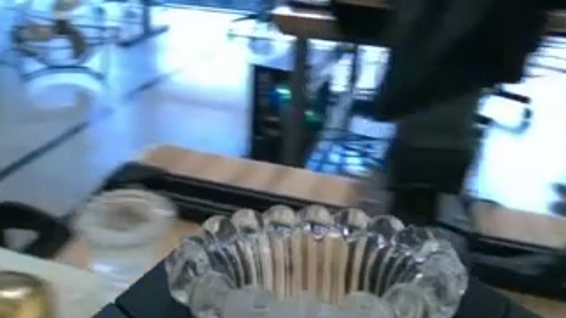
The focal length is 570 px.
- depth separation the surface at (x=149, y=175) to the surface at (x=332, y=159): 179 cm
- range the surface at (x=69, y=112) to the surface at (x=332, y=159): 183 cm
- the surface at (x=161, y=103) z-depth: 370 cm
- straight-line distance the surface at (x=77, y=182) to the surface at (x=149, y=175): 199 cm
